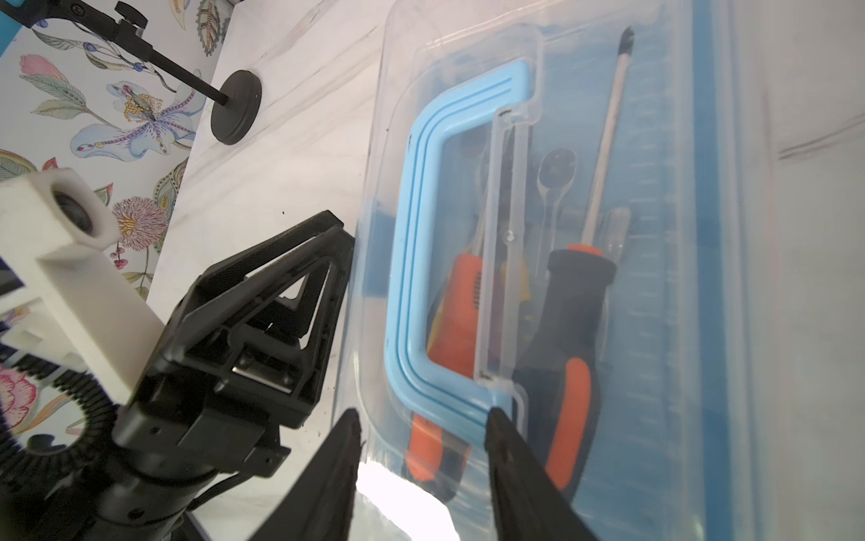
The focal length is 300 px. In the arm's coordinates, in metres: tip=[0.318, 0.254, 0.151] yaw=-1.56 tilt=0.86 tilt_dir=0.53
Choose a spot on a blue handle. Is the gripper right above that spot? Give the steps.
Blue handle: at (411, 262)
Where the gripper would land: (517, 379)
Error right in the image ~ -0.015 m
Error up in the image ~ 0.056 m
Image right, in the arm's axes = (cos(yaw), sin(yaw)) = (cos(-1.56), sin(-1.56)) = (0.011, -1.000)
Image up, in the arm's axes = (-sin(yaw), cos(yaw)) = (1.000, 0.011)
Move = error right * image right + error up * image up = -0.015 * (0.011, -1.000) + 0.056 * (1.000, 0.011) = (0.056, 0.016) m
New position = tip + move = (0.318, 0.254) + (0.056, 0.016) = (0.374, 0.270) m
Distance to move = sqrt(0.056**2 + 0.016**2) = 0.058 m
Lined up (within 0.02 m)? 0.058 >= 0.02, so no
